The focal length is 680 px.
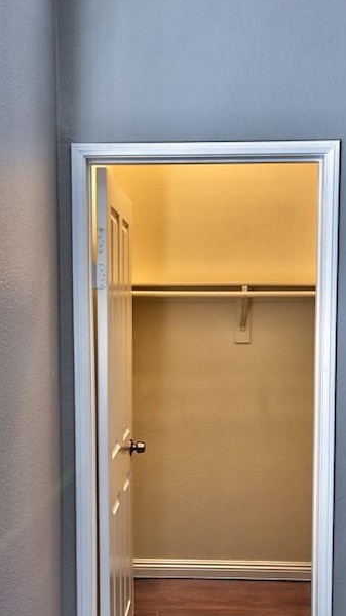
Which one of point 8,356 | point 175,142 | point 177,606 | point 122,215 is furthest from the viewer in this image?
point 177,606

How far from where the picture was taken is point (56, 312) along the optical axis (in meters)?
2.17

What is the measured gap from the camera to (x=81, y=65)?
7.21 ft

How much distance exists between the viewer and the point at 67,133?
2198mm

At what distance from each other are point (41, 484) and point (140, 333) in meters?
1.86

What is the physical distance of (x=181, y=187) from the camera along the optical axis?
3.75 m

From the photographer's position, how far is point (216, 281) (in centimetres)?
376

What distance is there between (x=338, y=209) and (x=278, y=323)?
1598mm

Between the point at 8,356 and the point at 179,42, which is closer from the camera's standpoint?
the point at 8,356

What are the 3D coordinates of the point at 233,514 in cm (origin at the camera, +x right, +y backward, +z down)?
(34, -371, 115)

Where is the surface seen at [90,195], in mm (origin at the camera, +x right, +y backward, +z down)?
(-263, -2221, -357)

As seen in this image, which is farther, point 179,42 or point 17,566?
point 179,42

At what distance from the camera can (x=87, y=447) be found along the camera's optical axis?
220 cm

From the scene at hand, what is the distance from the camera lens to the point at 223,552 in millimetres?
3706

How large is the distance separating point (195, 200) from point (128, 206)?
0.92 m

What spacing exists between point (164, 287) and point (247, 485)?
118 centimetres

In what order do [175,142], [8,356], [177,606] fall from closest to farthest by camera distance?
[8,356] < [175,142] < [177,606]

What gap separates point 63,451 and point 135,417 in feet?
5.06

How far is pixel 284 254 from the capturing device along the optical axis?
12.3ft

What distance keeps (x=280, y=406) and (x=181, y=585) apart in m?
1.12

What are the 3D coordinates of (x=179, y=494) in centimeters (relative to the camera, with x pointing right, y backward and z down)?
(3, -372, 104)

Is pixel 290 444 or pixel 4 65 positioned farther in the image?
pixel 290 444

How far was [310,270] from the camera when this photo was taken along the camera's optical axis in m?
3.74
